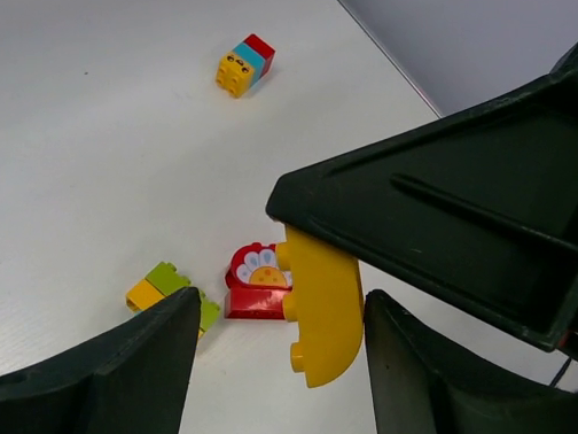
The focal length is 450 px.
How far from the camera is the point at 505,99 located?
0.11 metres

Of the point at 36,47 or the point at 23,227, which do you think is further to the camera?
the point at 36,47

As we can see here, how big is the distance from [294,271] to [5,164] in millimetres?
348

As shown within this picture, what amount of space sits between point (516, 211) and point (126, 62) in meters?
0.44

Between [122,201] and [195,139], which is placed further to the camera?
[195,139]

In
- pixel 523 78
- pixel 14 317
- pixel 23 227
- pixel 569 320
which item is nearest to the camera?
pixel 569 320

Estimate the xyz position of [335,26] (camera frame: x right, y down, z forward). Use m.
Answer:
(0.059, -0.240, 0.582)

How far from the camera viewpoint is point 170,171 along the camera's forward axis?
424 mm

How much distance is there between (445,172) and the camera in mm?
117

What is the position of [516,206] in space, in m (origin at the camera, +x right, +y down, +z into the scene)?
(0.057, -0.003, 0.112)

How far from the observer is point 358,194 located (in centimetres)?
12.2

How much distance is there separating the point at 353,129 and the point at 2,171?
34.9 centimetres

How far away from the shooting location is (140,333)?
0.10 m

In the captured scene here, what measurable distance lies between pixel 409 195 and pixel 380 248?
0.02m

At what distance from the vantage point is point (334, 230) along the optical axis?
0.401 feet

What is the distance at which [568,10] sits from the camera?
463 mm

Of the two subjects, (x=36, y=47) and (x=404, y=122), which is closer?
(x=36, y=47)

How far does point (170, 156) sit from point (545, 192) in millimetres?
368

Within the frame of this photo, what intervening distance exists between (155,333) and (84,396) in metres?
0.03

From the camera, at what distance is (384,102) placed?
552mm

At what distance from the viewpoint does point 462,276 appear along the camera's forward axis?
0.372 ft

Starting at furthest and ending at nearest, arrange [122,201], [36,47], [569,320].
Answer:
[36,47] > [122,201] > [569,320]

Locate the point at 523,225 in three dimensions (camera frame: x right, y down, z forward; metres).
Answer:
(0.057, 0.002, 0.107)
